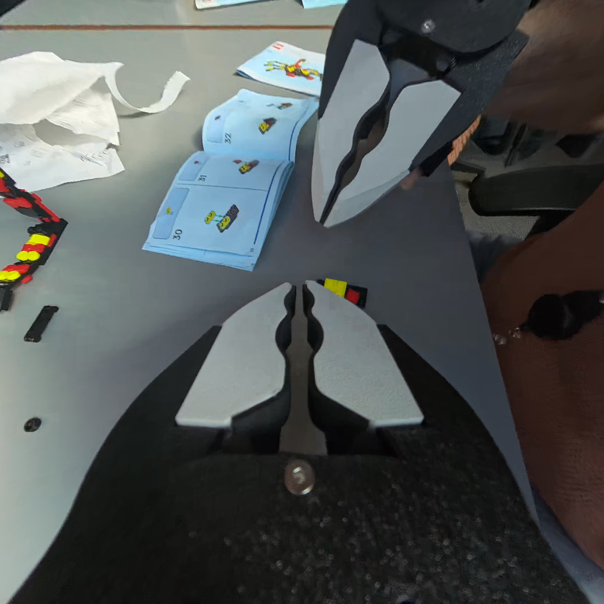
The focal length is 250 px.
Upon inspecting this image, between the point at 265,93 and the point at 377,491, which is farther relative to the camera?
the point at 265,93

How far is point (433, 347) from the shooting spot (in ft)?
0.57

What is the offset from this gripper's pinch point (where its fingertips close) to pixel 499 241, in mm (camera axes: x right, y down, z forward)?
(270, -73, 203)

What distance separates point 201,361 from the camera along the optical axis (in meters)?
0.08

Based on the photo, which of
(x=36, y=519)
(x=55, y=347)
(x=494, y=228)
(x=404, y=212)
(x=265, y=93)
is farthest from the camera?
(x=494, y=228)

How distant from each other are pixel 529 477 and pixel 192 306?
1.023 ft

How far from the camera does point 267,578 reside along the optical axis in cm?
3.8

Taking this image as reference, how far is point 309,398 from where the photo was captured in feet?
0.26

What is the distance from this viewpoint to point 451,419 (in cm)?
6.4

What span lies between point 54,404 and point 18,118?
27.3cm

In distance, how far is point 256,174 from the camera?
231mm

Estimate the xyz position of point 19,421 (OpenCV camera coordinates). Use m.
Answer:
(-0.179, 0.076, 0.161)

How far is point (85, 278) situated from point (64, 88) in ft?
0.71

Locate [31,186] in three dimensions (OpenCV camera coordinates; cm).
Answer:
(-27.6, -11.8, 25.9)

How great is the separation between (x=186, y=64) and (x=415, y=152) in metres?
0.42

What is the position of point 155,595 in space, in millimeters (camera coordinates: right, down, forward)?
(-21, 42, 36)

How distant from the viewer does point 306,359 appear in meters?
0.17

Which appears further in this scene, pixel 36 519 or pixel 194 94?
pixel 194 94

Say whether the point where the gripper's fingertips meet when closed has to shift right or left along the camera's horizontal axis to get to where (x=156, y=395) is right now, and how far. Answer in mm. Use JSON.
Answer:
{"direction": "left", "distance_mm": 39}

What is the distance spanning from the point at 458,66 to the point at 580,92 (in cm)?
15.3

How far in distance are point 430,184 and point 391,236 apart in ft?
0.26

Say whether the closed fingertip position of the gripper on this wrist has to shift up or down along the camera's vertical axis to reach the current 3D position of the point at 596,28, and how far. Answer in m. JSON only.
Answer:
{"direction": "up", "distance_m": 0.159}

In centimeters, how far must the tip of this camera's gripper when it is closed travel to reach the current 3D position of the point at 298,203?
12.9

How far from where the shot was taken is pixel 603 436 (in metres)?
0.15

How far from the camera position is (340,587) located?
0.122 feet

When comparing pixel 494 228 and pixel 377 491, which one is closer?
pixel 377 491

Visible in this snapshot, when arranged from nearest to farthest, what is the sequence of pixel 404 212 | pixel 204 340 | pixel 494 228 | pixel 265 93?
pixel 204 340
pixel 404 212
pixel 265 93
pixel 494 228
